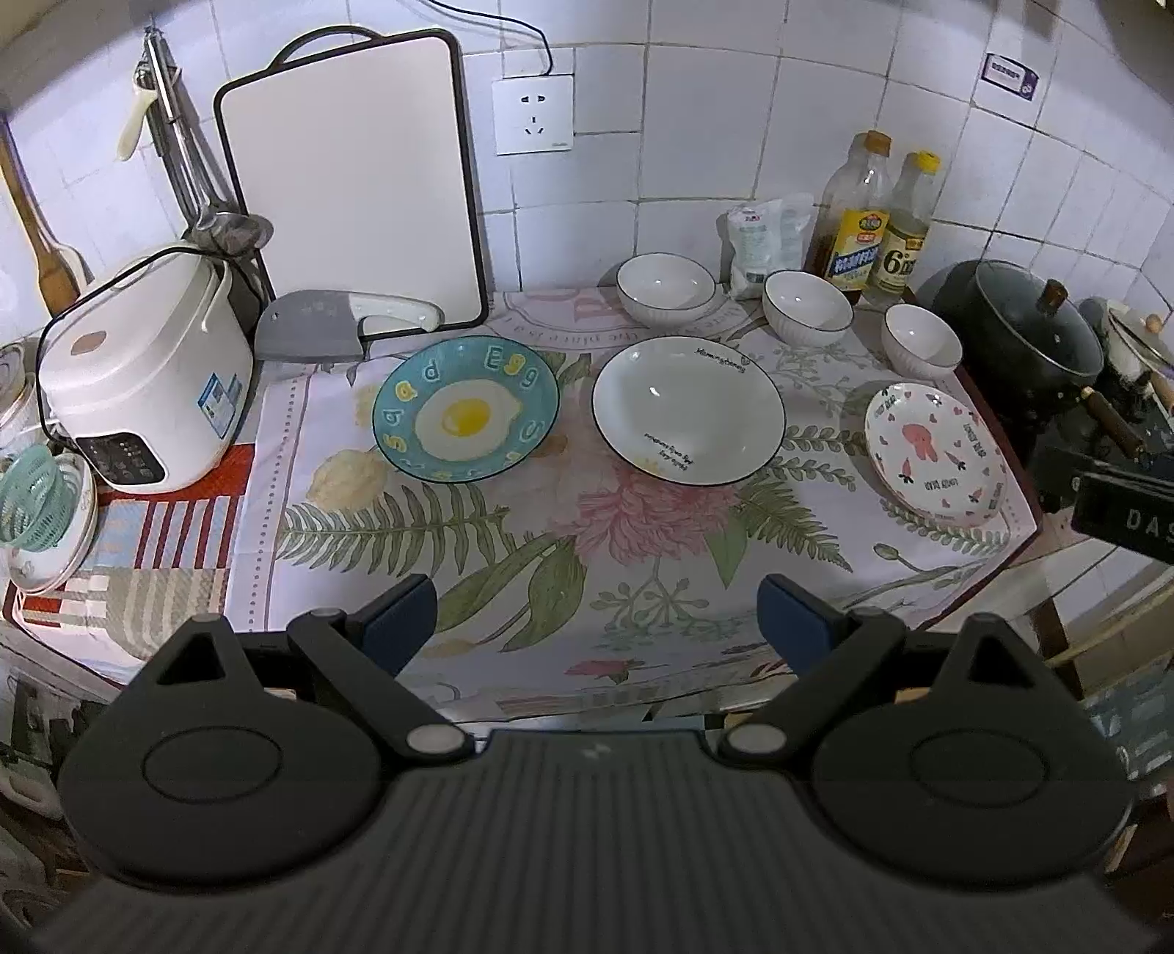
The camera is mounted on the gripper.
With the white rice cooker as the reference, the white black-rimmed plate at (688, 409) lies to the right in the picture.
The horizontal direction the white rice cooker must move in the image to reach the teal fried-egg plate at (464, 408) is right.
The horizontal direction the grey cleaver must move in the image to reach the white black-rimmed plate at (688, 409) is right.
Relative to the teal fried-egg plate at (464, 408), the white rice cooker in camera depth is closer.
